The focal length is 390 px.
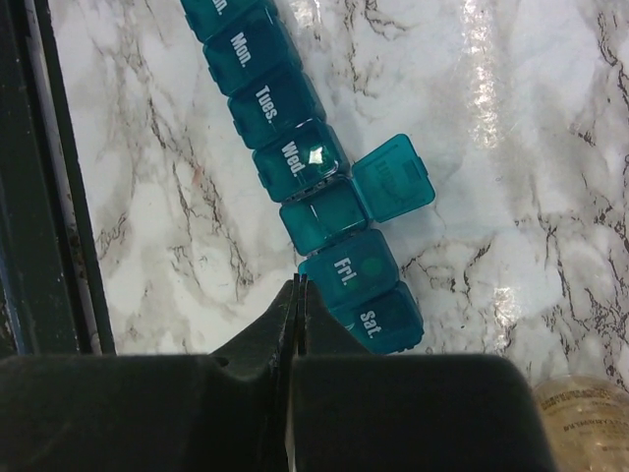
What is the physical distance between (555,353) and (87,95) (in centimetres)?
30.2

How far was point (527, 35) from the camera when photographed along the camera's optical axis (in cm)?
16.2

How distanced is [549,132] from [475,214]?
0.152 ft

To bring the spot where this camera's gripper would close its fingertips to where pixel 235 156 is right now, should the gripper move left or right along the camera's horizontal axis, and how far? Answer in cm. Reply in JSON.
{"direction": "left", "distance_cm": 4.0}

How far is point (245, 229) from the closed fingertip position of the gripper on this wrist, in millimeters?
84

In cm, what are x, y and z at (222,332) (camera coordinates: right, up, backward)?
(-5.8, -5.8, -23.7)

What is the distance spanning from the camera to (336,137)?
0.603 ft

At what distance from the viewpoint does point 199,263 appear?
0.235 metres

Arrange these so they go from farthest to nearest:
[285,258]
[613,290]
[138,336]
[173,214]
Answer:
[138,336]
[173,214]
[285,258]
[613,290]

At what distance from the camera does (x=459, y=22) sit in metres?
0.170

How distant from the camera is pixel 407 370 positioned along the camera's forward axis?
3.3cm

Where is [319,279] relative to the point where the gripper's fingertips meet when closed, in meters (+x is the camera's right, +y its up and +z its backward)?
(0.007, 0.000, -0.033)

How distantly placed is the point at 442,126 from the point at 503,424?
0.168 m

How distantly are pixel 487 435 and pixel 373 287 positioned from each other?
147 millimetres

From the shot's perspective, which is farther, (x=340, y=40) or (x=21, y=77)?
(x=21, y=77)

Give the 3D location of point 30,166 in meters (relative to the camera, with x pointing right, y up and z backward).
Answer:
(-0.204, 0.051, -0.271)

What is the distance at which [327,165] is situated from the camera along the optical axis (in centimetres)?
17.6

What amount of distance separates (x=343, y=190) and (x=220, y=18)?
100 millimetres

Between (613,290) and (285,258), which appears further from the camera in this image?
(285,258)

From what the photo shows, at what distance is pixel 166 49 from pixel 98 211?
0.375ft

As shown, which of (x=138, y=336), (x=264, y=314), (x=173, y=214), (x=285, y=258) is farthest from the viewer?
(x=138, y=336)

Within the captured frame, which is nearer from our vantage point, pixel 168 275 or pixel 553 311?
pixel 553 311

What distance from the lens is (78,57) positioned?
9.50 inches

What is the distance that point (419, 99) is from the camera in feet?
0.591

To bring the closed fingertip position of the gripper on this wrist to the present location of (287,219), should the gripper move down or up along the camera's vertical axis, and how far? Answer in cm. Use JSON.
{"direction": "up", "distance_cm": 2.9}

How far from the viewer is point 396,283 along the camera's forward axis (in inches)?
6.86

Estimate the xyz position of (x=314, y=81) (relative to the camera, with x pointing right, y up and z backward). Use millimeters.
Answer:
(-1, 79, -195)
